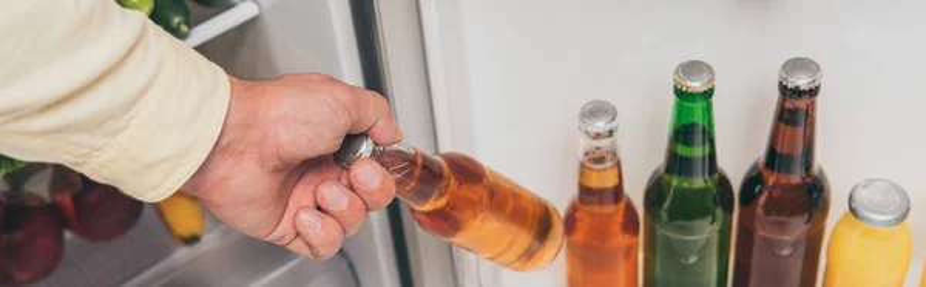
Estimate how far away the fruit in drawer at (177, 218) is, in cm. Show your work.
Edges: (171, 194), (197, 242)
Real size ≈ 5.5 cm
Apparent size = √((197 − 171)² + (242 − 194)²) = 55 px
Focal length ≈ 980 px
Distance = focal length × real size ÷ apparent size = 980 × 5.5 ÷ 55 = 98.0 cm
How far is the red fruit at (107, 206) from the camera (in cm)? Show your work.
Edges: (69, 197), (130, 229)
Real size ≈ 6.9 cm
Apparent size = √((130 − 69)² + (229 − 197)²) = 69 px
Distance = focal length × real size ÷ apparent size = 980 × 6.9 ÷ 69 = 98.0 cm
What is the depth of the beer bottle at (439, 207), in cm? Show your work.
Edges: (343, 140), (561, 249)
Real size ≈ 20.0 cm
Apparent size = √((561 − 343)² + (249 − 140)²) = 244 px
Distance = focal length × real size ÷ apparent size = 980 × 20.0 ÷ 244 = 80.3 cm
